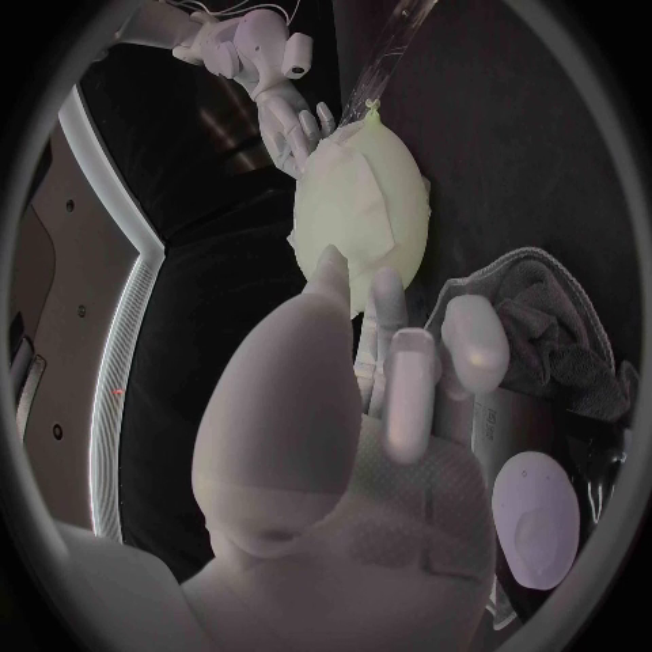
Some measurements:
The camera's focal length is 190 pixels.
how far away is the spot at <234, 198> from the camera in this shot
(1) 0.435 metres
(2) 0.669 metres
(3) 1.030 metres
3
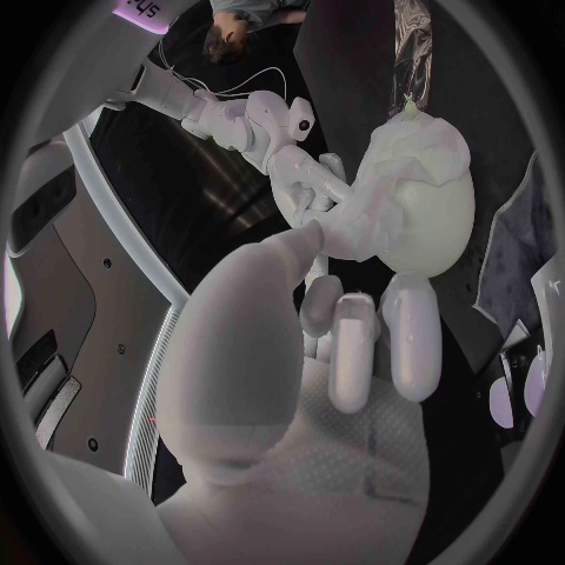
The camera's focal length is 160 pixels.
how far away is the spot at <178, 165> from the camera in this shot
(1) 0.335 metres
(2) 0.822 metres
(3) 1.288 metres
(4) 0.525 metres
2
